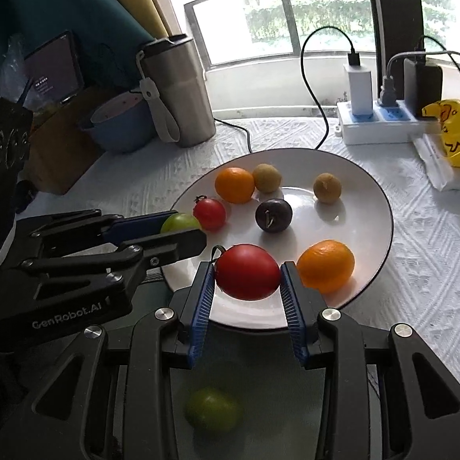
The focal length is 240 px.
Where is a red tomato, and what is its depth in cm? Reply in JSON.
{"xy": [248, 272], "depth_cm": 11.1}
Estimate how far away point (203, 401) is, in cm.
9.5
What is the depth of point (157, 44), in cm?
24.7
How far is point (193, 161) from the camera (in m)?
0.320
